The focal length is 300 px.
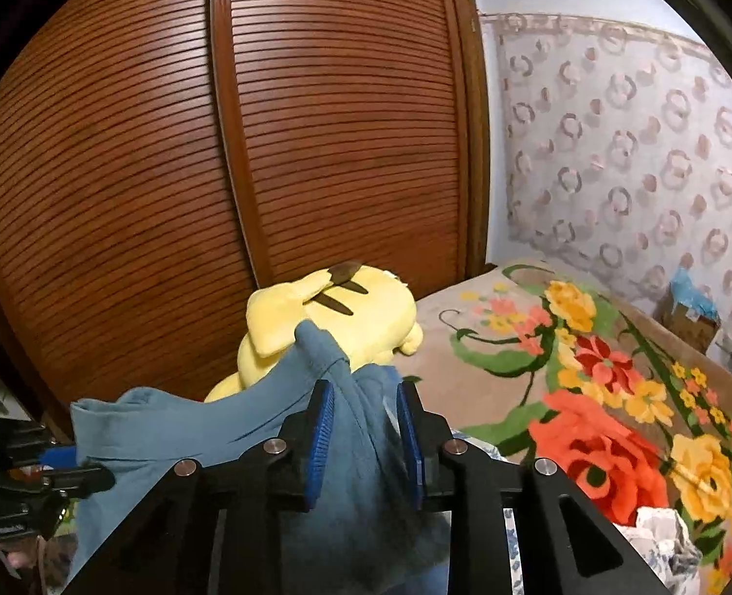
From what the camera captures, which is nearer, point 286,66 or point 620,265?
point 286,66

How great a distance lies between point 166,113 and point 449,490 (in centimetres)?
71.0

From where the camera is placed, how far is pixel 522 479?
6.7 cm

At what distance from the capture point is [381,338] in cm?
61.4

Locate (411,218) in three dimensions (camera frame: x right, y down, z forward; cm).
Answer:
(13.6, -23.5, 89.2)

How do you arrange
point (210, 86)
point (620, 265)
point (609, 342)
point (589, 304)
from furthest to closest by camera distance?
point (620, 265)
point (589, 304)
point (609, 342)
point (210, 86)

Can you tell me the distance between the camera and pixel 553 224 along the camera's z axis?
1533 mm

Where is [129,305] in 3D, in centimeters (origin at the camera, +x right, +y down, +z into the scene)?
(-52.9, 0.6, 54.4)

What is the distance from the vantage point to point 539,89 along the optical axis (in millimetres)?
1233

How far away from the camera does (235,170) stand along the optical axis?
1.856 ft

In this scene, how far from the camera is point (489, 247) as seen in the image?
203.6cm

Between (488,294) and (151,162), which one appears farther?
(488,294)

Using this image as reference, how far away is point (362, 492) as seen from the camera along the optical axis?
0.354ft

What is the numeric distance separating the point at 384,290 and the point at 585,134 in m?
1.48

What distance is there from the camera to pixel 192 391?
2.318ft

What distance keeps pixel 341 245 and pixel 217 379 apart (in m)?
0.49

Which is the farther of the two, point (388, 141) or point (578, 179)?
point (578, 179)

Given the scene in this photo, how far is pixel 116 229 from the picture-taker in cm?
47.4

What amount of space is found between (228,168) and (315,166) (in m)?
0.20

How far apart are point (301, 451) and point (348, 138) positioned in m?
0.74

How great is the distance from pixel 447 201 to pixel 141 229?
33.88 inches

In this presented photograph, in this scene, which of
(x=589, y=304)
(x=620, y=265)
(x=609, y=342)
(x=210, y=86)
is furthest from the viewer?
(x=620, y=265)

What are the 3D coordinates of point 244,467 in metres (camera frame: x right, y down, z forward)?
(-0.034, 0.046, 0.071)
